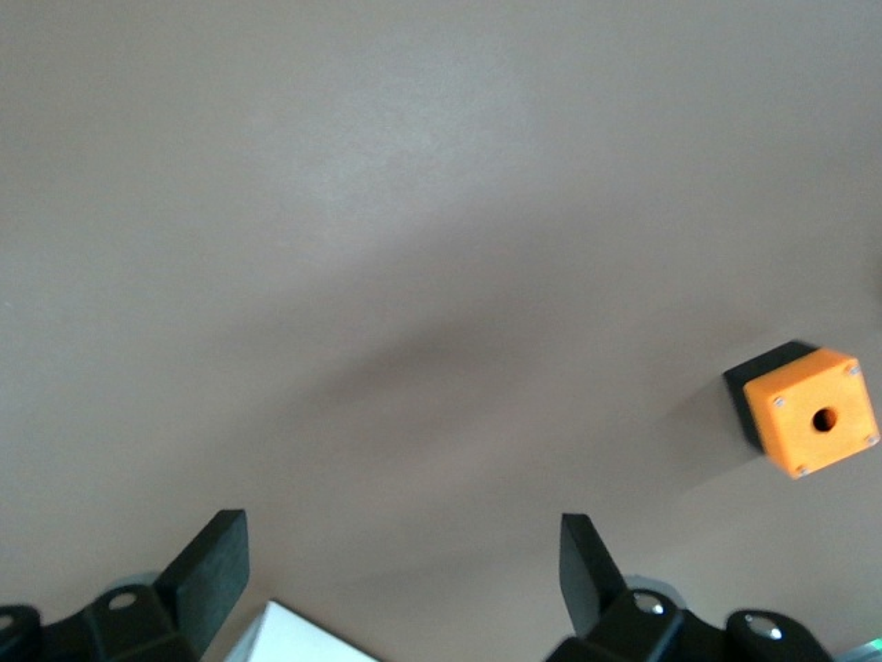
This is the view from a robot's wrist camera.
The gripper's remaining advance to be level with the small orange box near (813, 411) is 23.9 cm.
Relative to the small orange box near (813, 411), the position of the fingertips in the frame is lower.
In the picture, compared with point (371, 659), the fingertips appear higher.
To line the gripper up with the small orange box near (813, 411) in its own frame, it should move 29.8 cm right and 2.9 cm down.
